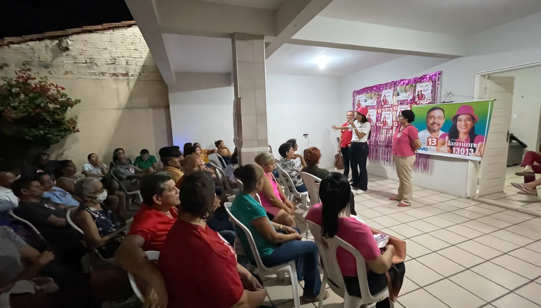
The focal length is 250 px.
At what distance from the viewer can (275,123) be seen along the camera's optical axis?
20.4 ft

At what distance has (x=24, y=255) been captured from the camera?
65.5 inches

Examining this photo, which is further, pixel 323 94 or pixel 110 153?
pixel 323 94

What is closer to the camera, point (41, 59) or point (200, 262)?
point (200, 262)

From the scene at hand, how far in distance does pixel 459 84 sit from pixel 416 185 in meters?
1.91

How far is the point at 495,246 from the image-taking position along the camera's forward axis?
252cm

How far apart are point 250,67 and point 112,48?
388cm

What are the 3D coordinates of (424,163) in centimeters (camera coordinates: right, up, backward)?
(283, -18, -460)

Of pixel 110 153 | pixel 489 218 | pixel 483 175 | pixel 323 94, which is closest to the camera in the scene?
pixel 489 218

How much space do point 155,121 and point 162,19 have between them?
3.47 m

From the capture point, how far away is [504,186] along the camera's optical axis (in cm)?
431

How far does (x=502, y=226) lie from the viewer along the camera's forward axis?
2.94 metres

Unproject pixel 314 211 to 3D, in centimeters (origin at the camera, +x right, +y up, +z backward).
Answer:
(26, -35, -151)

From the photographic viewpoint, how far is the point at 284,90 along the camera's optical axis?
245 inches

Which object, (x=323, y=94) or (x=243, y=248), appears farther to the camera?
(x=323, y=94)

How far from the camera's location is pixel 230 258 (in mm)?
1168

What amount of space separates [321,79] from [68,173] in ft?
18.4

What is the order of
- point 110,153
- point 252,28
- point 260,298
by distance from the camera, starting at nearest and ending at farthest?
point 260,298 → point 252,28 → point 110,153

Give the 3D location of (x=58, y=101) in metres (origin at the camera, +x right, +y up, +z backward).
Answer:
(-3.74, 0.92, -4.42)

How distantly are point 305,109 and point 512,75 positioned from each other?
4602 millimetres

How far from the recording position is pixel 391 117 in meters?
5.20

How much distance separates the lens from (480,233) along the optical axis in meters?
2.80

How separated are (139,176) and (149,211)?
2.92 m
